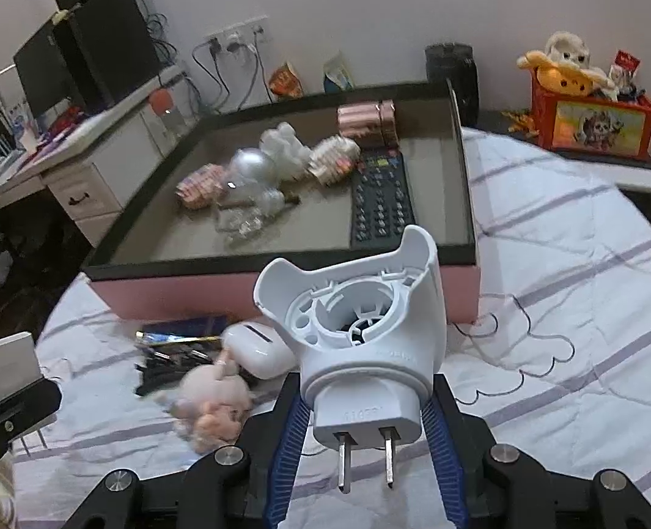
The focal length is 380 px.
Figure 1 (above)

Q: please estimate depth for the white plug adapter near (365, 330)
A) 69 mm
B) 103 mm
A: B
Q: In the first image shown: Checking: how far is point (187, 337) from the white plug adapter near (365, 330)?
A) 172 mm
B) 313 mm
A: A
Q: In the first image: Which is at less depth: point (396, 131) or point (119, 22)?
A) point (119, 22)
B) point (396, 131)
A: B
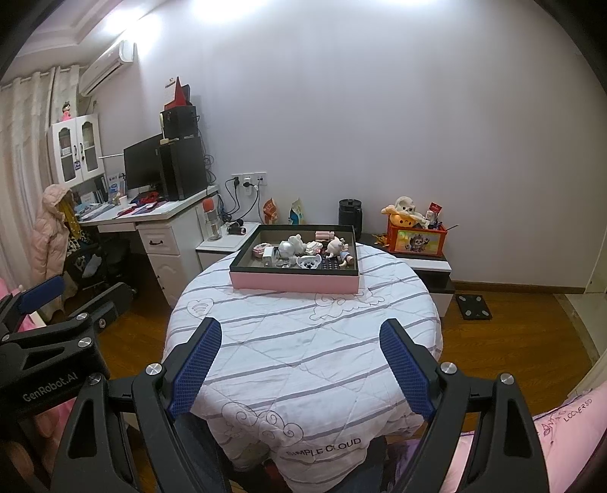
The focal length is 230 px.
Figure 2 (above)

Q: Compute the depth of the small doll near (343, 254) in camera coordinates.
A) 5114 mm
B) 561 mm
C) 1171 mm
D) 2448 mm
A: B
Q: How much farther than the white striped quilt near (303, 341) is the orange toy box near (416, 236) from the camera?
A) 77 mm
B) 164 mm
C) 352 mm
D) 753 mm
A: D
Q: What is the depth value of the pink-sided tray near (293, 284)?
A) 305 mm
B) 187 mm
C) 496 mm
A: C
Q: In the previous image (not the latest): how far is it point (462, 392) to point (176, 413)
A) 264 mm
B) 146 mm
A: B
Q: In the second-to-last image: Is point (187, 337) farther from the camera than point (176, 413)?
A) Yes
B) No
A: A
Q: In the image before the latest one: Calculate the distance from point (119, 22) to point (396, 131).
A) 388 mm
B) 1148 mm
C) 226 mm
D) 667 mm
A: B
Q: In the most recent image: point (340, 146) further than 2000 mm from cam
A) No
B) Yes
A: A
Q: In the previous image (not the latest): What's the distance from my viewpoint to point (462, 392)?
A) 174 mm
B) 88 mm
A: A
